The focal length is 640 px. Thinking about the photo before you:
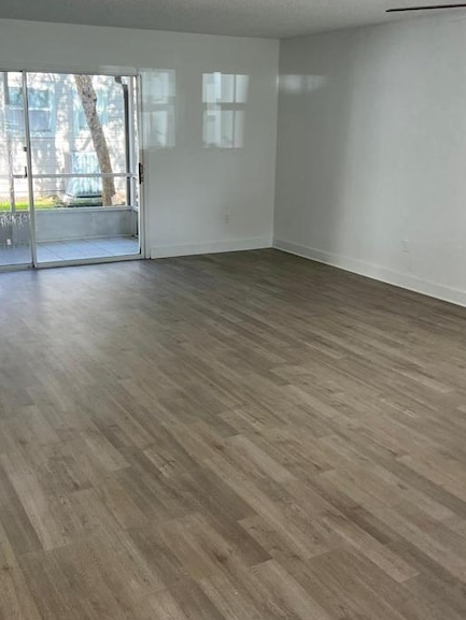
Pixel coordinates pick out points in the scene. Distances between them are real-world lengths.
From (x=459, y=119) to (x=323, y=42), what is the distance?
2108 mm

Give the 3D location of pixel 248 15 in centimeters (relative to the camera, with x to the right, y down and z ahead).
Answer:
(14, -266, 566)

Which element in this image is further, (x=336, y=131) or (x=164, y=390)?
(x=336, y=131)

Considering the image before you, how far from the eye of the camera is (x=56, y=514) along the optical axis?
265 cm

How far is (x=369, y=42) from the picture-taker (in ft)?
20.6

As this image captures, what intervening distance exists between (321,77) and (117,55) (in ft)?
7.30

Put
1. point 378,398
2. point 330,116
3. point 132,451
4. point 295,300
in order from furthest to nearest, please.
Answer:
point 330,116 > point 295,300 > point 378,398 > point 132,451

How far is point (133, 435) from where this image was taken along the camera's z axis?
3.31 m

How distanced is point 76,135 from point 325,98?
2744 mm

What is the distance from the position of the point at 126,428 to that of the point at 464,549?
170 centimetres

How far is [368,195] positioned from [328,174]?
0.67m

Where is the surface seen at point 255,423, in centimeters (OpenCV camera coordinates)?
(12, 60, 347)

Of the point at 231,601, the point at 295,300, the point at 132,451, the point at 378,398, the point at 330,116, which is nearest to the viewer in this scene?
the point at 231,601

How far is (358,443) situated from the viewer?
3.29m

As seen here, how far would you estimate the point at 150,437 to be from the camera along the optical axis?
3.30 meters

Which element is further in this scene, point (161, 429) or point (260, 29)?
point (260, 29)

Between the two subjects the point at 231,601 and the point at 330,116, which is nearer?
the point at 231,601

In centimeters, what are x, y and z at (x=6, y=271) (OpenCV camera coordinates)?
(-238, -41, 672)

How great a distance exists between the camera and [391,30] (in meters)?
6.01

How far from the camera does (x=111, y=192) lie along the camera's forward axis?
7.33 metres

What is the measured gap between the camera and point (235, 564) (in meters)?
2.38

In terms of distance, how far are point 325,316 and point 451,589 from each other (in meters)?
3.22

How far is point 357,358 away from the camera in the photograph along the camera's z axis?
4462mm
